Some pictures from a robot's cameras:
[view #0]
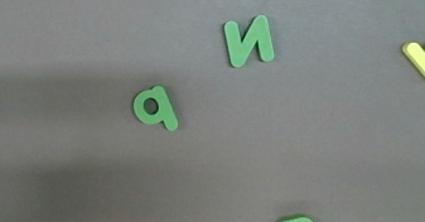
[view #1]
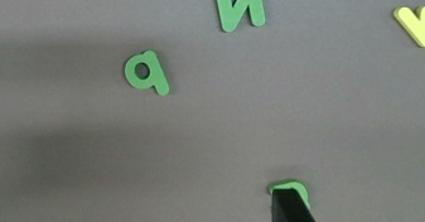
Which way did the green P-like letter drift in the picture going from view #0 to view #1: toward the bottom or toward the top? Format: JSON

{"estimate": "toward the top"}

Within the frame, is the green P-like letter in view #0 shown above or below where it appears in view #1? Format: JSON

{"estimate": "below"}

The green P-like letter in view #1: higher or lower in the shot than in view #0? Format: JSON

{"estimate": "higher"}

